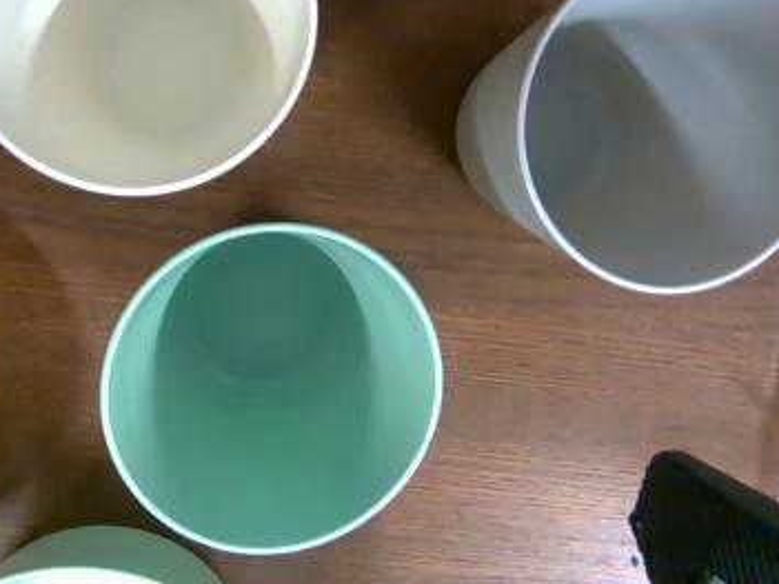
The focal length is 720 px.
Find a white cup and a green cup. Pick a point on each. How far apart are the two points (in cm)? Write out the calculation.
White cup: at (129, 14), depth ≈ 22.8 cm
Green cup: at (271, 371), depth ≈ 24.6 cm
Offset across the image ≈ 12.4 cm
Depth offset = 24.6 - 22.8 = 1.8 cm
Total distance = √(offset across the image² + depth offset²) = √(12.4² + 1.8²) = 12.5 cm
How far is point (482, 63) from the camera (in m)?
0.240
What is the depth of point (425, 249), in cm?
24.7
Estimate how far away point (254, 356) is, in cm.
24.5
